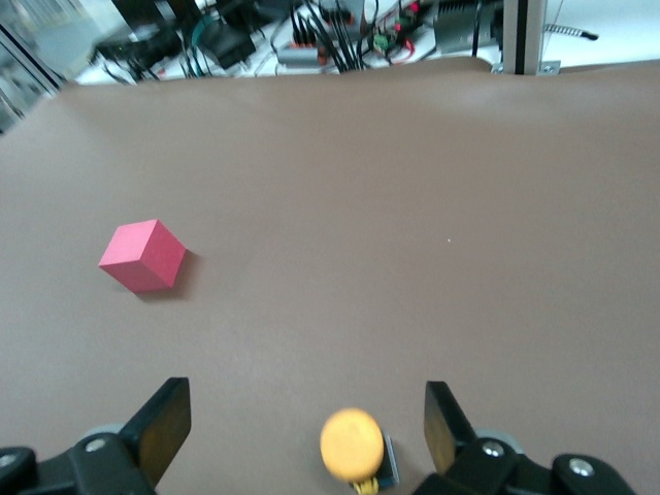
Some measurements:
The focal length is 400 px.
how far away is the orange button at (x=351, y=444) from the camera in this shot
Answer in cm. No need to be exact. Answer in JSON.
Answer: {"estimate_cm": 23}
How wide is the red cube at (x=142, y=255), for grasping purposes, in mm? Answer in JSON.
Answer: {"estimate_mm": 85}
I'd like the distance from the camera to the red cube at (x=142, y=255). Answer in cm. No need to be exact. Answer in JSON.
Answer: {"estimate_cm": 43}
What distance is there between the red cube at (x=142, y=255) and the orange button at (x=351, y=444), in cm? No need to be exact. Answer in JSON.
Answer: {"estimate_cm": 31}
